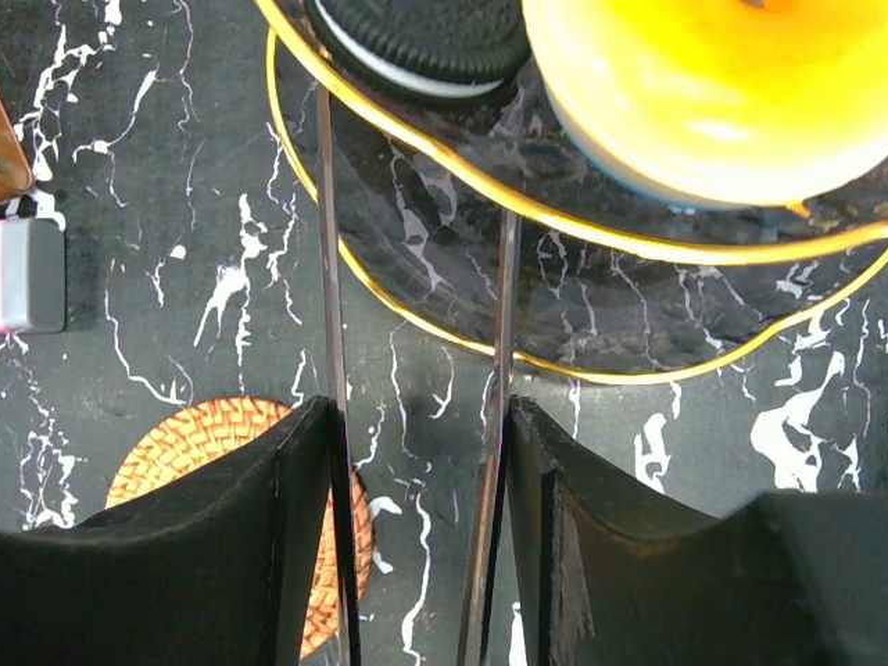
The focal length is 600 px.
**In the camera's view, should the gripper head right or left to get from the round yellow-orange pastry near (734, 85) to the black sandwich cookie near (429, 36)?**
left

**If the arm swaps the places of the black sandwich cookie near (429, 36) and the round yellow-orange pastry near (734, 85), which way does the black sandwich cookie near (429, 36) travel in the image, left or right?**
right

